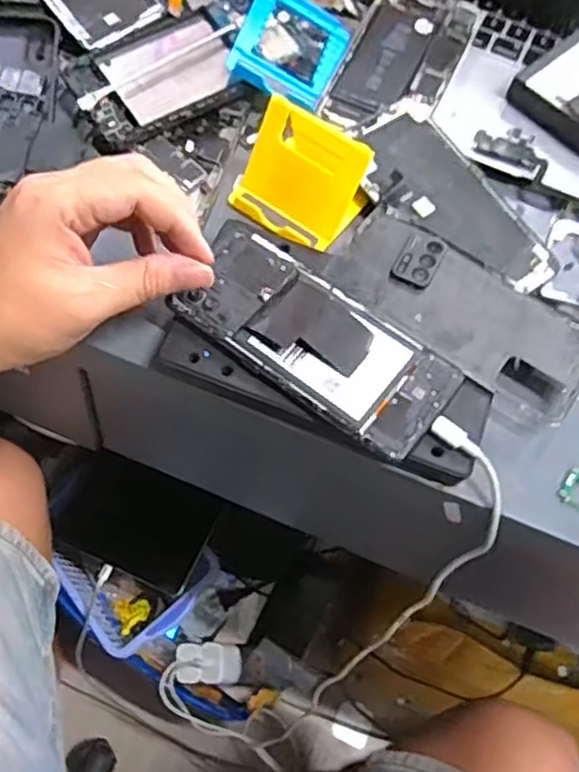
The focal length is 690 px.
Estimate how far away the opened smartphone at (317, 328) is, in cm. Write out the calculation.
Edge pixels: (214, 249), (445, 409)
Real size parallel to the image plane ≈ 15.4 cm
Size in the image = √((445 − 214)² + (409 − 249)²) = 281 px
Depth = focal length × real size / size in the image = 690 × 15.4 / 281 = 37.8 cm
